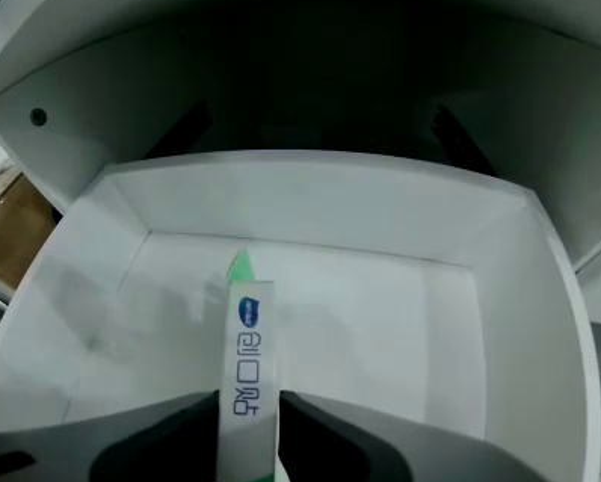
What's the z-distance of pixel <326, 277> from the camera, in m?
0.168 m.
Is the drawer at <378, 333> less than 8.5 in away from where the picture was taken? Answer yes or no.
Yes.
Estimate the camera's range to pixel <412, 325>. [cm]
14.7 cm.
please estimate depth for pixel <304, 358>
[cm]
13.5 cm.
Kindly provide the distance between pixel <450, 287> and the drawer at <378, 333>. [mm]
70 mm.
